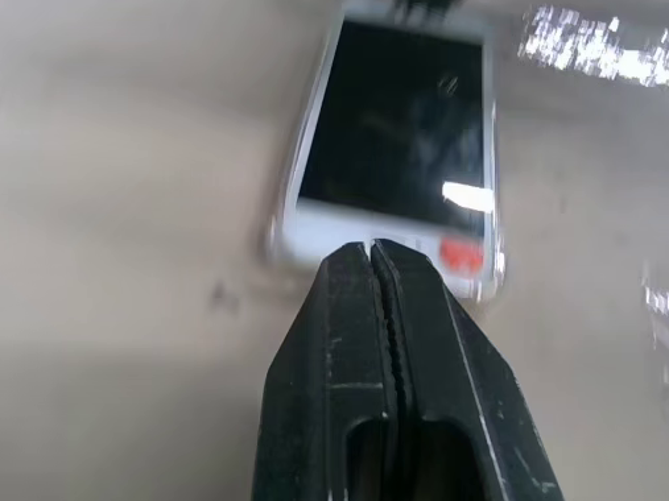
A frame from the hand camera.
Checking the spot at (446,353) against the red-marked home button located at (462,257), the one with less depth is the spot at (446,353).
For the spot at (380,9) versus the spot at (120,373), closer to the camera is the spot at (120,373).
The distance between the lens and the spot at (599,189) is 15.1cm.
